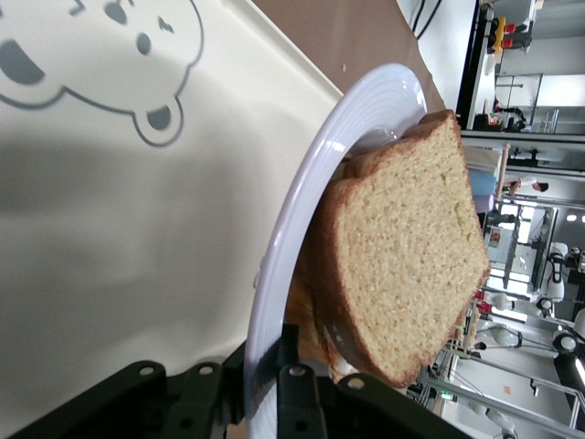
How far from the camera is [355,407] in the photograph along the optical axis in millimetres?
104

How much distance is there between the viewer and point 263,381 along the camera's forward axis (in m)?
0.132

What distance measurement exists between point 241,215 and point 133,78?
0.130 m

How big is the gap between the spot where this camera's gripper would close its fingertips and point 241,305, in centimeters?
15.0

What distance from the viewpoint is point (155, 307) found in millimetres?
227

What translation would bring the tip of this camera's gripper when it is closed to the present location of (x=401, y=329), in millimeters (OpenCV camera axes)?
(62, -11, 7)

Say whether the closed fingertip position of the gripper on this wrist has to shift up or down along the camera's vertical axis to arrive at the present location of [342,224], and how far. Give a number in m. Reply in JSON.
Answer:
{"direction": "up", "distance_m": 0.062}

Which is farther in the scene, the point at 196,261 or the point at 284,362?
the point at 196,261

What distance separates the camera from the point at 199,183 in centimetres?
24.2

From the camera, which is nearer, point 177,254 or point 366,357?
point 366,357

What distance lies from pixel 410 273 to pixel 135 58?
183mm

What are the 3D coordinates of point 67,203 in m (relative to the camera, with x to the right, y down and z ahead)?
(-0.110, -0.010, 0.170)

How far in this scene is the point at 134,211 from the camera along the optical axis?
0.202 metres

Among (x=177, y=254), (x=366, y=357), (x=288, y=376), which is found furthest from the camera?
(x=177, y=254)

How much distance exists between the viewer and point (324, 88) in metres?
0.370

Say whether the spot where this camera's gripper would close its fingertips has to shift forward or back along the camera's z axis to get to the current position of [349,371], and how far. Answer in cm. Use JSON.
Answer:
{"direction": "forward", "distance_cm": 2.0}

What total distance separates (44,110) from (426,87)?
2.534ft

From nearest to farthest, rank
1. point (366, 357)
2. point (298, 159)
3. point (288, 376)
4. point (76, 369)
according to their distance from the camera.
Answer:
point (288, 376) < point (366, 357) < point (76, 369) < point (298, 159)

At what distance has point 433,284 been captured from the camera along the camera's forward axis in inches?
7.68

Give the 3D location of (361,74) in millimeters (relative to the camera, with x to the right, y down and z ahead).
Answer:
(85, -192, 454)

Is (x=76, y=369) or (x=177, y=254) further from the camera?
(x=177, y=254)

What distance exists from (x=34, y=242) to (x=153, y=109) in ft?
0.304

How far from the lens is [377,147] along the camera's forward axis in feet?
0.625

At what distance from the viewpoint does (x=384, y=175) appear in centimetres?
16.8

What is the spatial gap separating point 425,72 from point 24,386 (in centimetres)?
81.4

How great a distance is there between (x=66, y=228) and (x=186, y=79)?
111 millimetres

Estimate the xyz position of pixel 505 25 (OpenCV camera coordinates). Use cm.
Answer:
(101.6, -96.2, 170.3)
